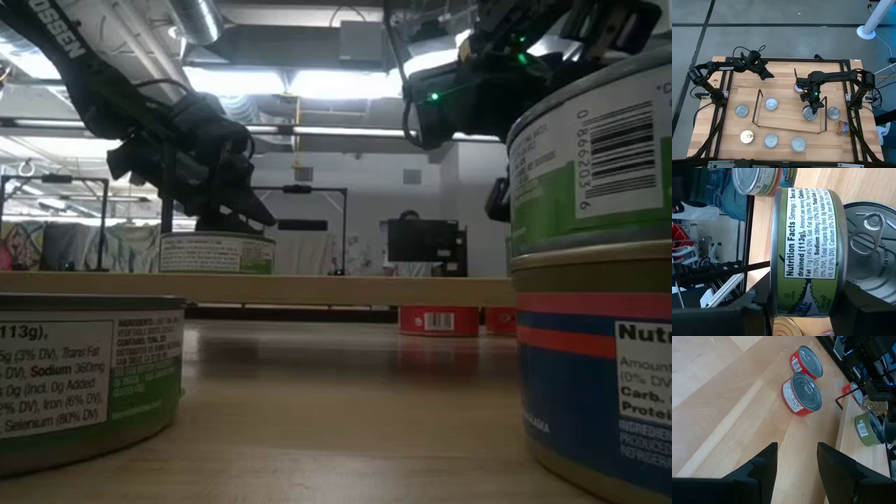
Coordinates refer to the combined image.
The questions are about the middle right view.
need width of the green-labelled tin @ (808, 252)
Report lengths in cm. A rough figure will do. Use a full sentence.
Edge to edge, the green-labelled tin @ (808, 252) spans 4 centimeters.
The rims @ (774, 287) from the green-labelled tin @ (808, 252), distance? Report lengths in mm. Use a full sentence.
From the rims @ (774, 287) to the green-labelled tin @ (808, 252) it is 24 millimeters.
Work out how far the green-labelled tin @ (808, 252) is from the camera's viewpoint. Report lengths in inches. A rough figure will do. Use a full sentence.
From the viewpoint of this photo, the green-labelled tin @ (808, 252) is 3 inches away.
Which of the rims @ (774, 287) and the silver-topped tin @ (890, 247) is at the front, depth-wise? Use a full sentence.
Between the rims @ (774, 287) and the silver-topped tin @ (890, 247), the one that comes first in depth is the rims.
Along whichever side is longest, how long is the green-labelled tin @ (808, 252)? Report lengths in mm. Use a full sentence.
The longest visible dimension of the green-labelled tin @ (808, 252) is 72 millimeters.
